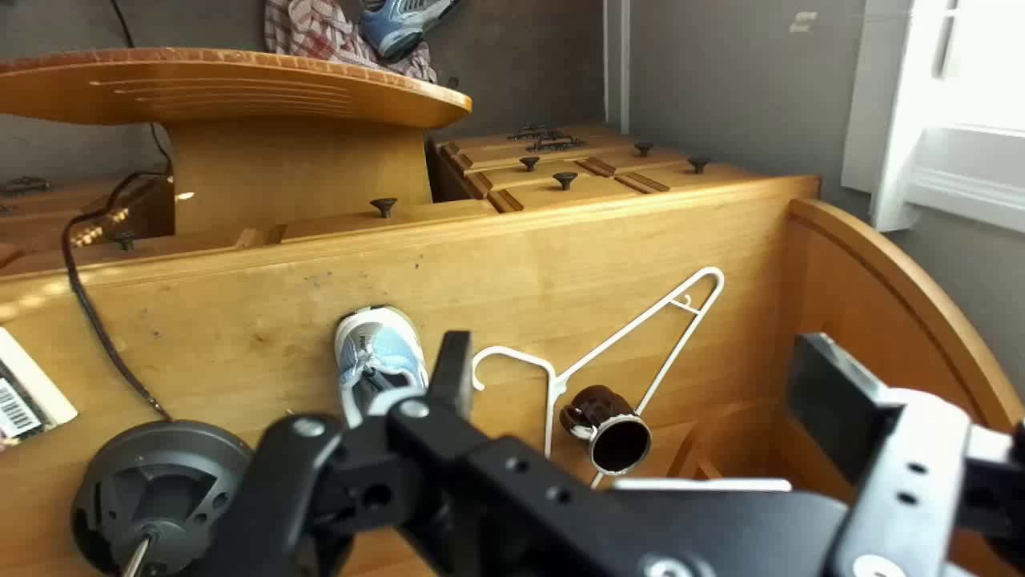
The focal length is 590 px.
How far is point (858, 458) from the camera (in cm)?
12.8
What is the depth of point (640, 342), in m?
0.707
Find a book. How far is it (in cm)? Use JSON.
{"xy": [37, 409], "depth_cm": 53.2}
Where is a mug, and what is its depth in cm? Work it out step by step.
Position in the image: (599, 419)
Endpoints: (577, 395), (636, 464)
Apparent span = √((636 - 577)² + (464 - 395)²) = 91 px
Real span ≈ 10.1 cm
Distance = focal length · real span / apparent span = 590 · 10.1 / 91 = 65.5 cm
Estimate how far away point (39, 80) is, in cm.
49.4
